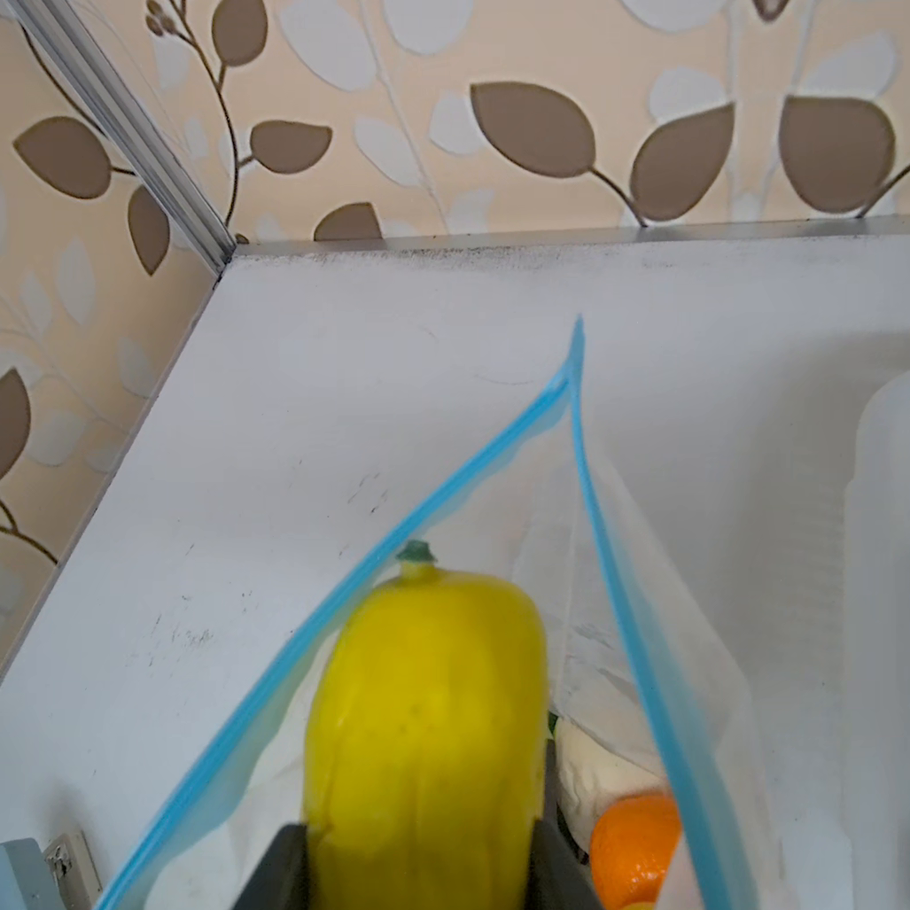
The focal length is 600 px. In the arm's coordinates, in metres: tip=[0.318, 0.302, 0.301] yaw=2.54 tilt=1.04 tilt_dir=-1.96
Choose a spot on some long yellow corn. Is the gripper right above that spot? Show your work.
Long yellow corn: at (427, 701)
Where the gripper would land: (409, 855)
Gap right in the image ≈ 0.012 m
Gap up in the image ≈ 0.017 m
Image right, in the arm's axes = (cos(yaw), sin(yaw)) = (cos(2.54), sin(2.54)) = (-0.824, 0.566)
Image up, in the arm's axes = (-sin(yaw), cos(yaw)) = (-0.566, -0.824)
Move = gap right * image right + gap up * image up = 0.012 * (-0.824, 0.566) + 0.017 * (-0.566, -0.824) = (-0.020, -0.007) m
Goal = tip + move = (0.318, 0.302) + (-0.020, -0.007) = (0.298, 0.295) m
Distance to move = sqrt((-0.020)^2 + (-0.007)^2) = 0.021 m
Lined up (within 0.02 m)? 0.021 >= 0.02, so no
